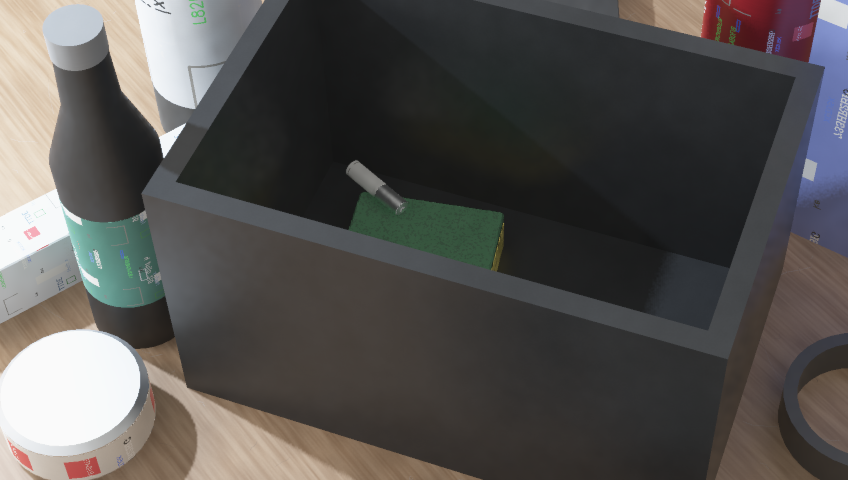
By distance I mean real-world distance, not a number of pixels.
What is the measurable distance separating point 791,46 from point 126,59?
44.3 centimetres

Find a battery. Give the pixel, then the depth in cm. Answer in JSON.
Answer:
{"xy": [377, 188], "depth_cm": 103.5}

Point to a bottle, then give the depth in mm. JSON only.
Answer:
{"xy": [105, 180], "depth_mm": 908}

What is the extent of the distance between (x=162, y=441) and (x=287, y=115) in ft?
0.652

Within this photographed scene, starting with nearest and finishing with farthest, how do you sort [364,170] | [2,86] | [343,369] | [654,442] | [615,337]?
[615,337]
[654,442]
[343,369]
[364,170]
[2,86]

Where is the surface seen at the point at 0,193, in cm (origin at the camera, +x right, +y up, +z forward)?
(-26.8, 2.9, 109.9)

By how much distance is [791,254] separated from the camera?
1049 mm

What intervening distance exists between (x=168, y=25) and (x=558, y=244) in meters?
0.268

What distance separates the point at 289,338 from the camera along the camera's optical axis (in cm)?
91.9

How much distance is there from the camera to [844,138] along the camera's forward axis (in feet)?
3.213

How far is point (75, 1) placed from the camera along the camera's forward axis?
1.211 meters

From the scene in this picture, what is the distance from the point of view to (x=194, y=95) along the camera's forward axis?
107.6cm

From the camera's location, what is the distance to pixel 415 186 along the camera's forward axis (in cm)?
108.9

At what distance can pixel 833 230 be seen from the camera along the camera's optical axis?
40.80 inches

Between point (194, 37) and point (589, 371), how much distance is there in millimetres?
346

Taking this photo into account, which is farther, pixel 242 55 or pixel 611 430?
pixel 242 55

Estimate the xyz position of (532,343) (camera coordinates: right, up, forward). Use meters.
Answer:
(0.053, -0.050, 0.841)

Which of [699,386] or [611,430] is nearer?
[699,386]

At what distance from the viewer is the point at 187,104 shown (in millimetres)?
1084
